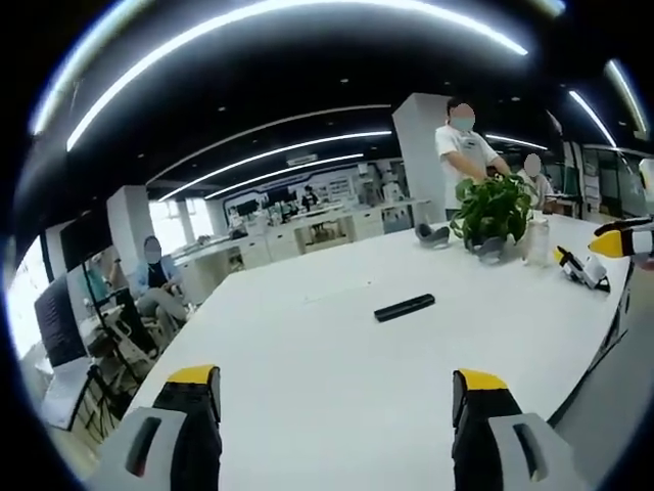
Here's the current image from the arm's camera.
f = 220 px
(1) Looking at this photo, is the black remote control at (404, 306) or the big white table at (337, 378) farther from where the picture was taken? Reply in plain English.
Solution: The black remote control, by depth.
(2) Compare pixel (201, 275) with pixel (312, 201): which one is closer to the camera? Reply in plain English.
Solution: Pixel (201, 275) is nearer.
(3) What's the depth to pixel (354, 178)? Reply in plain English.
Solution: The camera is 5.06 m from pixel (354, 178).
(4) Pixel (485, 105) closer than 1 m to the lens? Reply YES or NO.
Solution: NO
